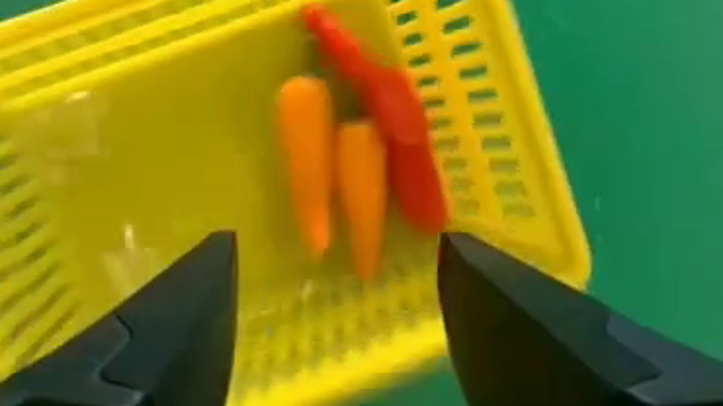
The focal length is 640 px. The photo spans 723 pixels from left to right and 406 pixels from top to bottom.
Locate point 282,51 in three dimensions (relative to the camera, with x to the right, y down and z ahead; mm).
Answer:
(-26, -49, 203)

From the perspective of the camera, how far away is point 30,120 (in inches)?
7.25

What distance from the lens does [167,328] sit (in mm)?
70

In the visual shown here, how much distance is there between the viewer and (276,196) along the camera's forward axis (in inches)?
8.24

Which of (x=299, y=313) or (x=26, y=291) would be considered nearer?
(x=26, y=291)

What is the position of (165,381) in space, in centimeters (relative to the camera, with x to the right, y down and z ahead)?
(-1.9, 1.7, 6.1)

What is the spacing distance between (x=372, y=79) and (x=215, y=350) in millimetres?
132

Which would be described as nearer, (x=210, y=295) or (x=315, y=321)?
(x=210, y=295)

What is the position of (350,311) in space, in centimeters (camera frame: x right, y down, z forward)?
(-0.4, 3.3, 20.0)

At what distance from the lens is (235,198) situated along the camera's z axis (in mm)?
206

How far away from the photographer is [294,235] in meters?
0.213

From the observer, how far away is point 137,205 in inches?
7.79

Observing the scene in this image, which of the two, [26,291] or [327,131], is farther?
[327,131]

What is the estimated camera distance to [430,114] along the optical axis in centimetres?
20.7

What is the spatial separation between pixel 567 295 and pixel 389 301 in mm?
118

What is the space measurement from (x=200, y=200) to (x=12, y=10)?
0.084 m

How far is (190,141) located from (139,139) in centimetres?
1.6

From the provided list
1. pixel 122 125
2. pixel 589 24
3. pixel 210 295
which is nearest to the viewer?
pixel 210 295

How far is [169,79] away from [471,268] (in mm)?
135

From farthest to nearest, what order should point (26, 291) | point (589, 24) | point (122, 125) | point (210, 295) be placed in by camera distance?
point (589, 24), point (122, 125), point (26, 291), point (210, 295)

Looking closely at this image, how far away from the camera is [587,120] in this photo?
24.1 centimetres

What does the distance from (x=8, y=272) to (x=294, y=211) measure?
0.088 m

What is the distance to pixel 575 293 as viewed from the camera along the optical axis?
8.6 cm
